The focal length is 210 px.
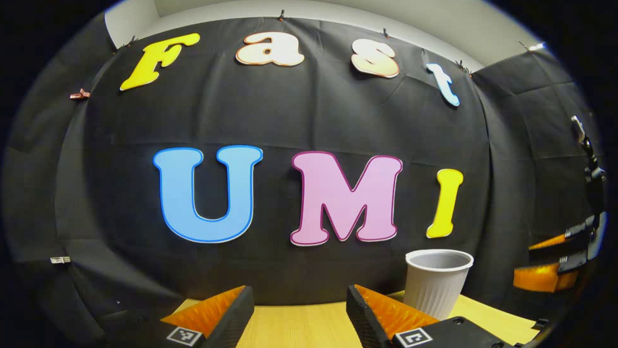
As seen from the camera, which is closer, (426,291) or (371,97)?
(426,291)

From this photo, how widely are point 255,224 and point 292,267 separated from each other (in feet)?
0.54

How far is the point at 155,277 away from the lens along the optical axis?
0.41m

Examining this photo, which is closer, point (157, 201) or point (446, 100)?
point (157, 201)

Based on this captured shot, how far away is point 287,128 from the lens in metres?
0.48

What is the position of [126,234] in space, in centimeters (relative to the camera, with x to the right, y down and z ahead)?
(-54.8, 18.4, 39.7)

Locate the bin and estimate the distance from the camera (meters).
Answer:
[437,278], 0.343 meters

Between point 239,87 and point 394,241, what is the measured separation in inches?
25.10

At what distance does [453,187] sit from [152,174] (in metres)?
0.89

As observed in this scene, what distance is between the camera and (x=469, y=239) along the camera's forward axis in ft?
1.76

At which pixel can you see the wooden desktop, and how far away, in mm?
(280, 339), 362 mm

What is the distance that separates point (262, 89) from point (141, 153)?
0.39m

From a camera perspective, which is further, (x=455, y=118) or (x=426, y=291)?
(x=455, y=118)

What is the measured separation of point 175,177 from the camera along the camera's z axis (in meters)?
0.43

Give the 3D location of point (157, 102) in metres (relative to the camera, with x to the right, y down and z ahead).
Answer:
(-0.433, -0.255, 0.439)

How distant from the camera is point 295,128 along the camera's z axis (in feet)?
1.59

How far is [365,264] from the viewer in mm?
504

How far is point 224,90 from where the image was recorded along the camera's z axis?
1.544ft

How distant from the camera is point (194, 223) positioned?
430 mm
